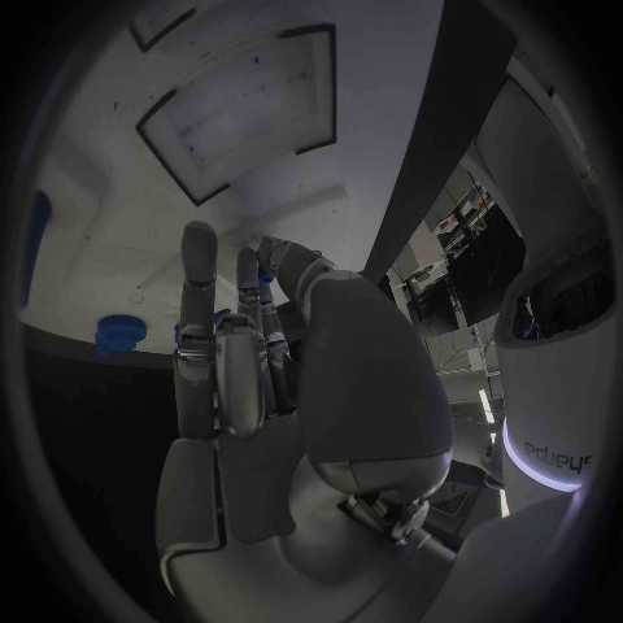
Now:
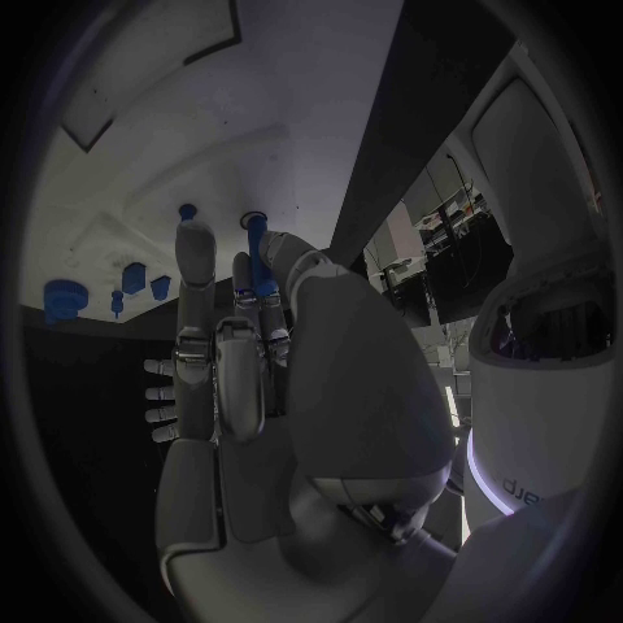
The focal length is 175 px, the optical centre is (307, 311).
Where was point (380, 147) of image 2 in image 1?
[407, 187]
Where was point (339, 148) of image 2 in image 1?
[377, 195]
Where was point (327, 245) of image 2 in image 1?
[363, 269]
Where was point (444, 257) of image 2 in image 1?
[464, 257]
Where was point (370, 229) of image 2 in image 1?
[398, 249]
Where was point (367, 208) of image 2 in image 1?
[396, 233]
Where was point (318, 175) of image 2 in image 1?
[361, 217]
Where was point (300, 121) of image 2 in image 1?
[352, 181]
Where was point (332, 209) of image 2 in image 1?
[369, 240]
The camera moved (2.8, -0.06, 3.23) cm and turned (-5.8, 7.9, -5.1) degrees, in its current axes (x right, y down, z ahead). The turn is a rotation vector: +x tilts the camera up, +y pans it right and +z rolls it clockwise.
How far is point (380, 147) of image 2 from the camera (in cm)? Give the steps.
In image 1: (407, 187)
Lens distortion: too large to triangulate
Depth by eye ≈ 9.9 cm
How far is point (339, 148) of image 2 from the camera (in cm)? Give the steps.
In image 1: (377, 195)
Lens distortion: too large to triangulate
Depth by eye ≈ 9.5 cm
